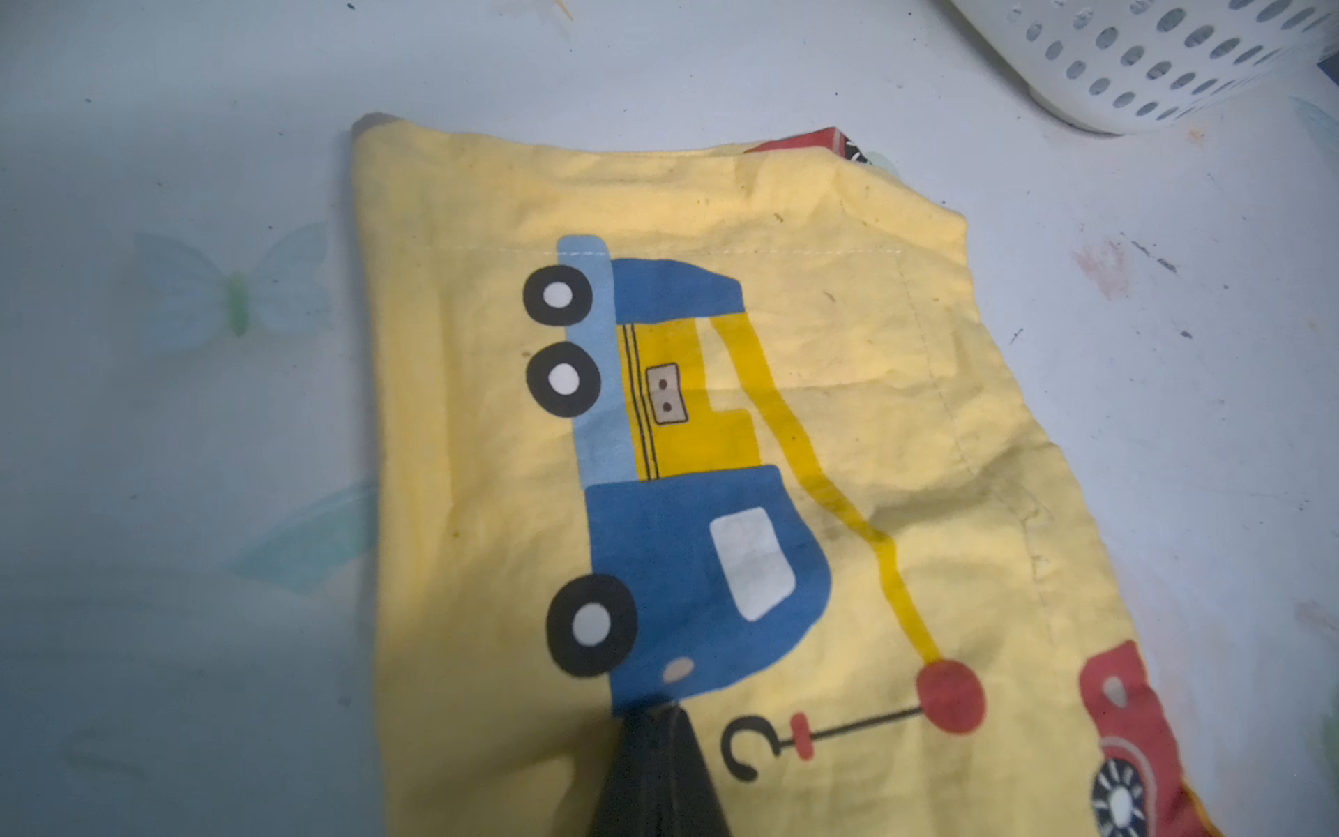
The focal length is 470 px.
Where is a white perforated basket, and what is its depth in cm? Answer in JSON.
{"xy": [1123, 65], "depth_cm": 17.5}
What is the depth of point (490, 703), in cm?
9.0
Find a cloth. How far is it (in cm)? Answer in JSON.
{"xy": [732, 495], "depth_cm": 11.1}
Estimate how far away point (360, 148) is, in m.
0.123
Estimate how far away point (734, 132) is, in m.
0.159
